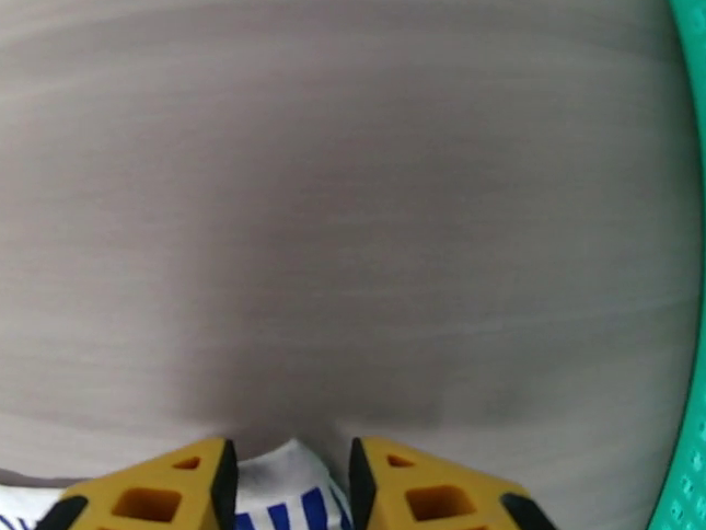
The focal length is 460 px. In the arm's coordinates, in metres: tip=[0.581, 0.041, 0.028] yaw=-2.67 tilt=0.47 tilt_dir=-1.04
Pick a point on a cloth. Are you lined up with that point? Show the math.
Cloth: pixel (280, 496)
Going straight down, the gripper lands at: (313, 435)
Gap right in the image ≈ -0.008 m
Gap up in the image ≈ -0.018 m
Image right, in the arm's axes = (cos(yaw), sin(yaw)) = (cos(-2.67), sin(-2.67)) = (-0.891, -0.454)
Image up, in the arm's axes = (-sin(yaw), cos(yaw)) = (0.454, -0.891)
Move = gap right × image right + gap up × image up = -0.008 × (-0.891, -0.454) + (-0.018) × (0.454, -0.891) = (-0.001, 0.020) m
Target = tip + move = (0.581, 0.041) + (-0.001, 0.020) = (0.580, 0.061) m
Distance to move = √((-0.001)² + 0.020²) = 0.02002 m
Lined up (within 0.02 m)? 0.02002 ≥ 0.02, so no
